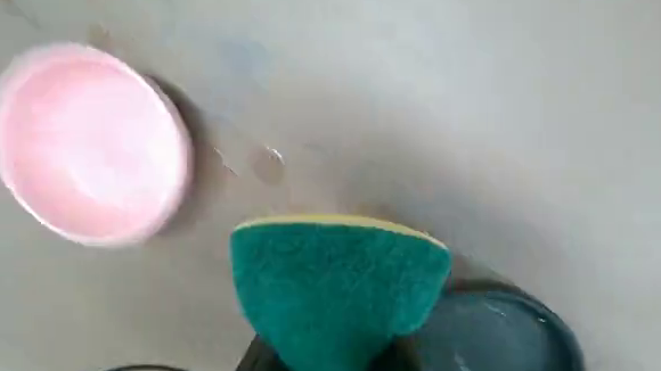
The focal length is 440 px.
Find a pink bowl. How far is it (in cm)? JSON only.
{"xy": [90, 146], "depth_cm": 34.0}
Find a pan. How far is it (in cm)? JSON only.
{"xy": [499, 348], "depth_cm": 36.5}
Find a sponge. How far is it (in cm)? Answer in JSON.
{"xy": [334, 295], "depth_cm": 12.1}
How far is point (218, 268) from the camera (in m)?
0.373
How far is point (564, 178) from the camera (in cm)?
32.9
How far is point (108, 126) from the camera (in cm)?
33.6
